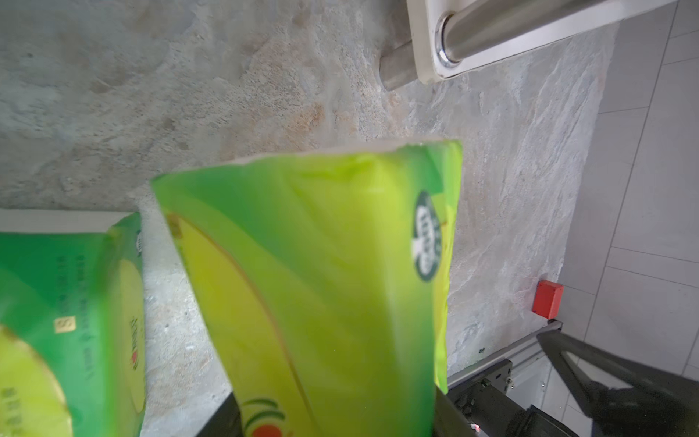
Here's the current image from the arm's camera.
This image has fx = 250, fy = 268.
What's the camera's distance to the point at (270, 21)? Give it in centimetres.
roughly 17.1 centimetres
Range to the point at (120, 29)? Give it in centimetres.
roughly 13.3 centimetres
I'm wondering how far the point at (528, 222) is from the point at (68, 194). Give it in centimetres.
roughly 52.4 centimetres
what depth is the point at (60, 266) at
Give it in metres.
roughly 0.091 metres
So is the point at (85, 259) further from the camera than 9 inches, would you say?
nope
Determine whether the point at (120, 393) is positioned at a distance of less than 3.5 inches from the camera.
nope
